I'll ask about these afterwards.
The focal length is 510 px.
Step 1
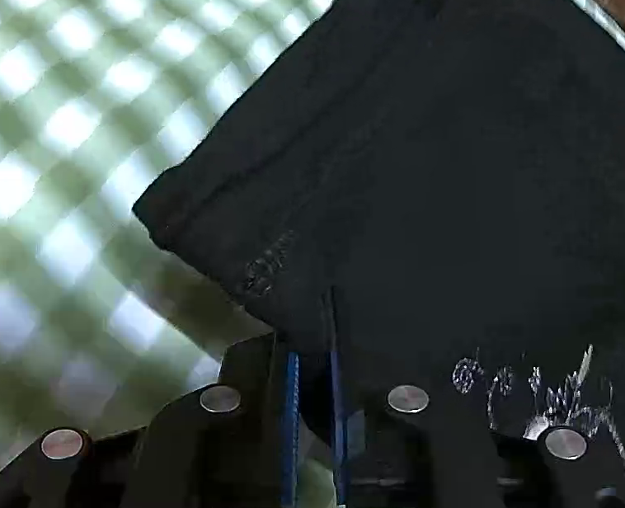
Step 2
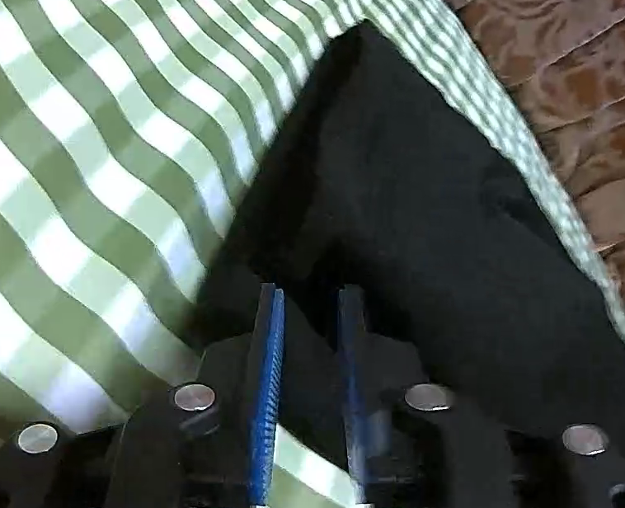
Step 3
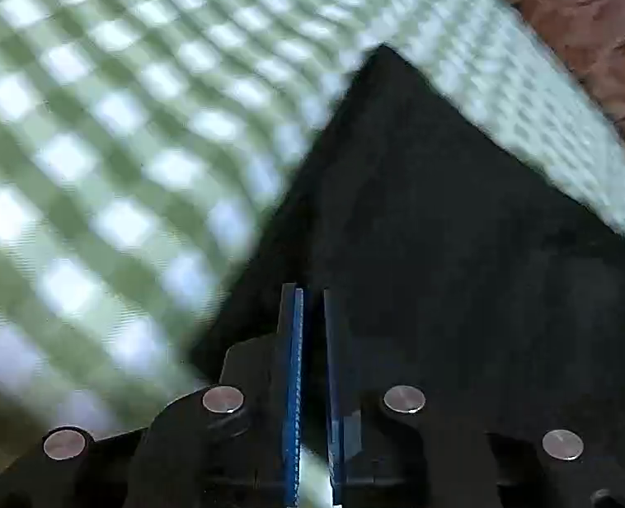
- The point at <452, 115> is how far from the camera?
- 26.8 cm.
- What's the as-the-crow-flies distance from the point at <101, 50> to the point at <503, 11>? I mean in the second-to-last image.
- The distance is about 47.6 cm.
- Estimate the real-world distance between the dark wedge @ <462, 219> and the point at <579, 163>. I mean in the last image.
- Estimated: 22.9 cm.
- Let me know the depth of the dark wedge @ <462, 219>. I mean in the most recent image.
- Around 23.4 cm.
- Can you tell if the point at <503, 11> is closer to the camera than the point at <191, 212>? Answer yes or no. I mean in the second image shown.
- no
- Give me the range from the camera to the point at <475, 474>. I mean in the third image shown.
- 6.6 cm from the camera.
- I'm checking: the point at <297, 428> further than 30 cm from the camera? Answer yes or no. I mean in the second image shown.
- no
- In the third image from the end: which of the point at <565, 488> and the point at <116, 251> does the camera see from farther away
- The point at <116, 251> is the farther one.
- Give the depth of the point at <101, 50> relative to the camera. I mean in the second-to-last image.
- I'd say 15.1 cm.
